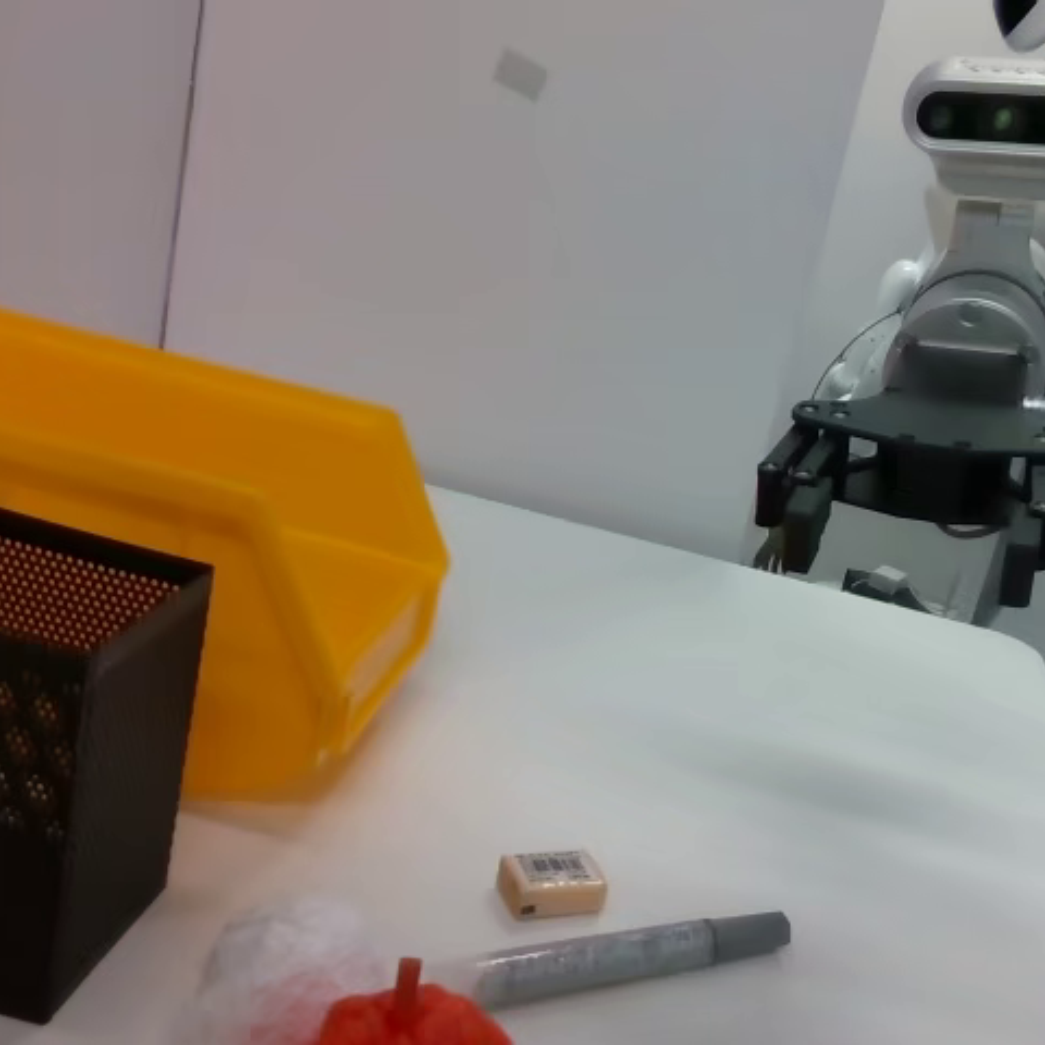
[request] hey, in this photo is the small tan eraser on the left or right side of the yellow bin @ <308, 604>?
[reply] right
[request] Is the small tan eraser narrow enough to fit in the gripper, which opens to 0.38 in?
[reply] no
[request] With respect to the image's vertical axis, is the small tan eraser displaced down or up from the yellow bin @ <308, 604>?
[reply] down
